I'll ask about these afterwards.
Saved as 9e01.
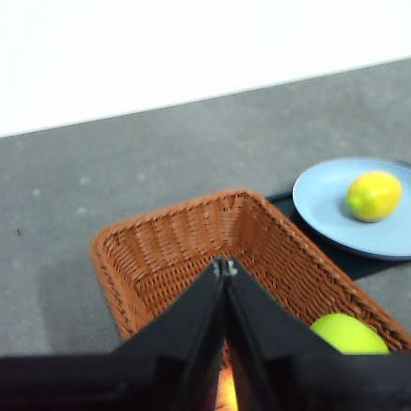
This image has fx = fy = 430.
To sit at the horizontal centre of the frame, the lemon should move left.
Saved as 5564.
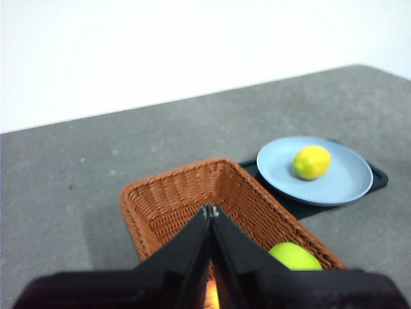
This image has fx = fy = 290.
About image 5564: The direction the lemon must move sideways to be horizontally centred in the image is left.
